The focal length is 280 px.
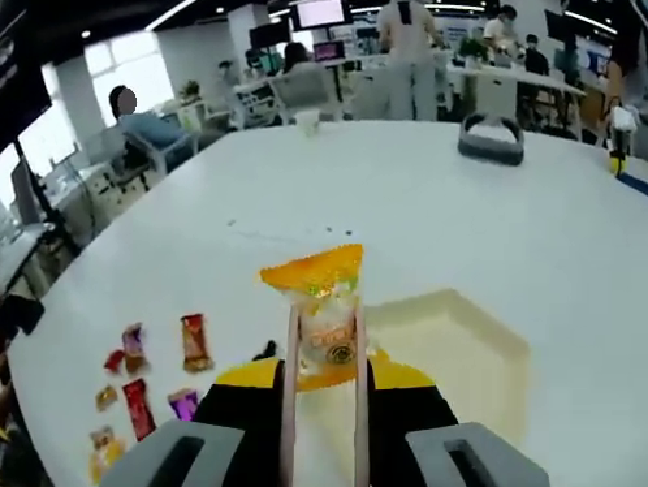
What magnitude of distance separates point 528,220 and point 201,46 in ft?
20.302

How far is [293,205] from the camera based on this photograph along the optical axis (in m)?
0.515

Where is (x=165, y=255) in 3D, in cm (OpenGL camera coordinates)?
(-30.1, -2.6, -46.5)

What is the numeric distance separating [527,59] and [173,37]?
594.5 cm

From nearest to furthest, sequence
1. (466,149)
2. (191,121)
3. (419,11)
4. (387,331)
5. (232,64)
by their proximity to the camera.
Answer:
(387,331)
(466,149)
(419,11)
(191,121)
(232,64)

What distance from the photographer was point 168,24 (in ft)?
11.145

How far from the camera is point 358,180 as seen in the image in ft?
1.797

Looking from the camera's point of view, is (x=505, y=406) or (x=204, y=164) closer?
(x=505, y=406)

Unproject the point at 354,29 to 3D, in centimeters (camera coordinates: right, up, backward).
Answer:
(60.9, 424.9, -425.7)

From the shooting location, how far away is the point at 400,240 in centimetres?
39.2

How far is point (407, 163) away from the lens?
1.885 feet

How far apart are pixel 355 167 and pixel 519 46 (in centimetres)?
373.2

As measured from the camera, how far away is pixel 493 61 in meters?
2.394

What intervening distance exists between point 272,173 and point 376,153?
0.848 ft

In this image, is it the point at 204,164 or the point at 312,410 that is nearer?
the point at 312,410

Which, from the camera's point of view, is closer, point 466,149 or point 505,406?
point 505,406

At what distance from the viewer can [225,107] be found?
2.991 meters

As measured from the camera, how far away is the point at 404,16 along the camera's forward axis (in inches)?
56.72

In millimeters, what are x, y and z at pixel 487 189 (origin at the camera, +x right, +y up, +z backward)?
(310, 100, -452)

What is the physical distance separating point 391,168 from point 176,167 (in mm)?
1777

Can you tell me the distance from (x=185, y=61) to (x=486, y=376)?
601.0cm

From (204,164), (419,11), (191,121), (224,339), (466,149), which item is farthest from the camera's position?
(191,121)

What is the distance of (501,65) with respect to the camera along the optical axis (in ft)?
7.756
